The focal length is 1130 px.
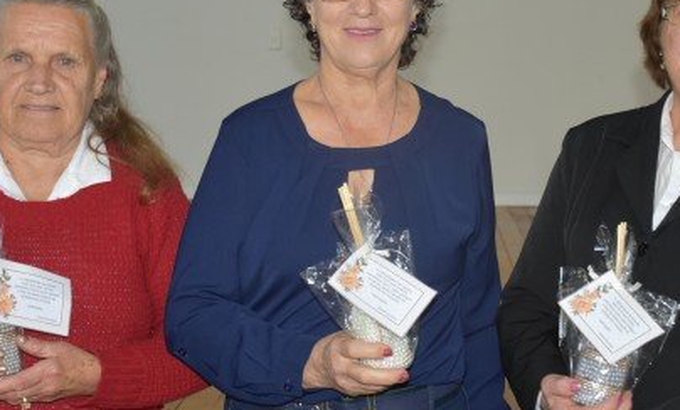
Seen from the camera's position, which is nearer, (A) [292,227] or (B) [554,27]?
(A) [292,227]

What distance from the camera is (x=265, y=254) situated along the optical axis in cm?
173

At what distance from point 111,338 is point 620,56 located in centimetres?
769

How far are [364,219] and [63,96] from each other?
0.58 m

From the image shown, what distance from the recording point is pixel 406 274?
1605 millimetres

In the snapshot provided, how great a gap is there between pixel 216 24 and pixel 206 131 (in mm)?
880

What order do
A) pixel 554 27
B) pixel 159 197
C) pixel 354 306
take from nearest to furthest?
pixel 354 306 < pixel 159 197 < pixel 554 27

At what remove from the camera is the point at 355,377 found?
5.15 ft

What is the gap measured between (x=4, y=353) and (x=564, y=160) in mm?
978

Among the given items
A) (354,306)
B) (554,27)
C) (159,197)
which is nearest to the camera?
(354,306)

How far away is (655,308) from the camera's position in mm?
1676

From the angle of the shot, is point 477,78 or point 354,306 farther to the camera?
point 477,78

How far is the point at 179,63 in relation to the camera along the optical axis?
9.17 metres

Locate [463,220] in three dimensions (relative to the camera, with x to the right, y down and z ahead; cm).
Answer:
(20, 3, 181)

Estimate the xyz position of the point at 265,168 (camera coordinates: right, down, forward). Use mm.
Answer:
(-116, -56, 1758)

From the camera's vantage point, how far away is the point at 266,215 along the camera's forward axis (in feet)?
5.71

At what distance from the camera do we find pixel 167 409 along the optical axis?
4004mm

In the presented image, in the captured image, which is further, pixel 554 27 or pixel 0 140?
pixel 554 27

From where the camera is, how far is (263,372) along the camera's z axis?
65.2 inches

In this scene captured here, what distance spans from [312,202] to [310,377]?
0.91 ft

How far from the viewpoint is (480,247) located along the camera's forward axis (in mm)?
1875

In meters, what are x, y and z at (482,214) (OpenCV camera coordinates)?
(0.24, 0.02, 1.86)

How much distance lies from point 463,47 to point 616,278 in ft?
24.6
